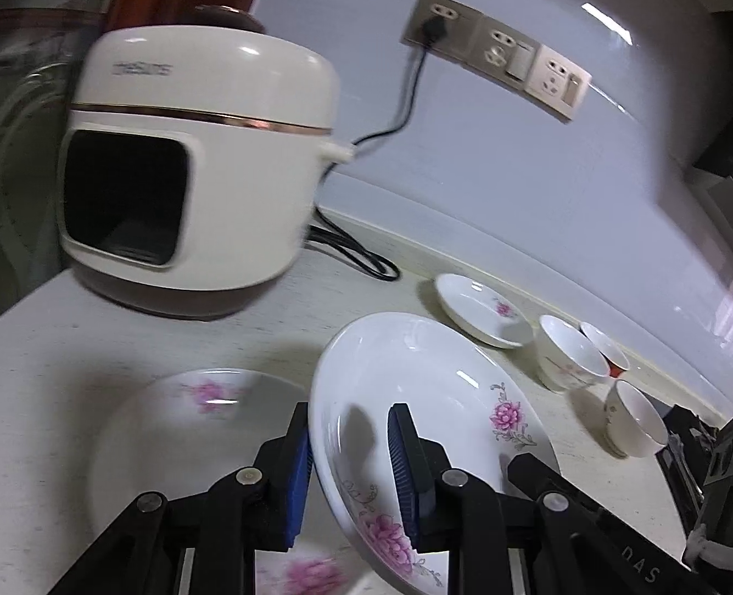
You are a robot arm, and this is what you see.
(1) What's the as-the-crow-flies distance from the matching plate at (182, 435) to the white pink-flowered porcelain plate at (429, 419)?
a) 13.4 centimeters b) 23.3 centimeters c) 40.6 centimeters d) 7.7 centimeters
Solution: a
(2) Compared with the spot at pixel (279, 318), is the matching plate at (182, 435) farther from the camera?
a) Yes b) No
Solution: b
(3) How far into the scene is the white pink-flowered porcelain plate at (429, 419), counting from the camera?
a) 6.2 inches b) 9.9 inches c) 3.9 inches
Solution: a
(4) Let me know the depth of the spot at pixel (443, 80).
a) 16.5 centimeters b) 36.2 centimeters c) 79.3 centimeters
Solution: b
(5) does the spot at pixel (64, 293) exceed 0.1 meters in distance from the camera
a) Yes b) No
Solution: a
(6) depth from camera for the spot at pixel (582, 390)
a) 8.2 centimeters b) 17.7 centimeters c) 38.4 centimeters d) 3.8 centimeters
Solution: c
